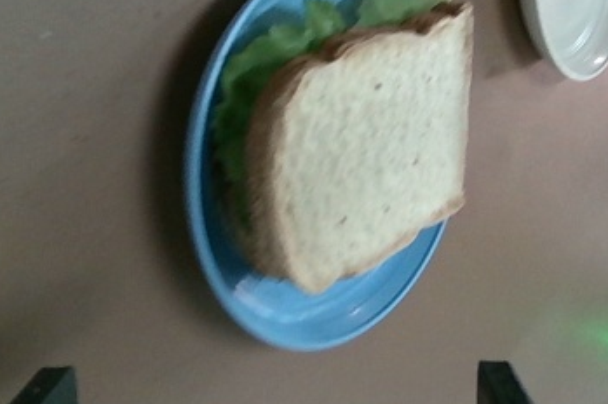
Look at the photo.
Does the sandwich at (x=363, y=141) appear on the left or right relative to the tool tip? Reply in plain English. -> To center on the sandwich at (x=363, y=141), the arm must translate right.
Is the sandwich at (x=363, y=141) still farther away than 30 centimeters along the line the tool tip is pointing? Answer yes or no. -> no
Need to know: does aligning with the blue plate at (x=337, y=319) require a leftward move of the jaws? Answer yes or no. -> no
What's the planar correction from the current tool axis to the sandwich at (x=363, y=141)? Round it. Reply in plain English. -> The in-plane displacement from the gripper axis to the sandwich at (x=363, y=141) amounts to 0.03 meters to the right and 0.04 meters up.
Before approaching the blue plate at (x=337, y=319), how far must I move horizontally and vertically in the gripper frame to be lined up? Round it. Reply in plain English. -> The sideways and vertical offset from the gripper's axis to the blue plate at (x=337, y=319) is 0.02 meters to the right and 0.06 meters down.
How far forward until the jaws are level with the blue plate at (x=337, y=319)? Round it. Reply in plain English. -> Projected onto the approach axis, the distance from the fingertips to the blue plate at (x=337, y=319) comes to 0.20 meters.
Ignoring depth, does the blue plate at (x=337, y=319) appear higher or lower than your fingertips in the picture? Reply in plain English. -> The blue plate at (x=337, y=319) is higher in the picture.
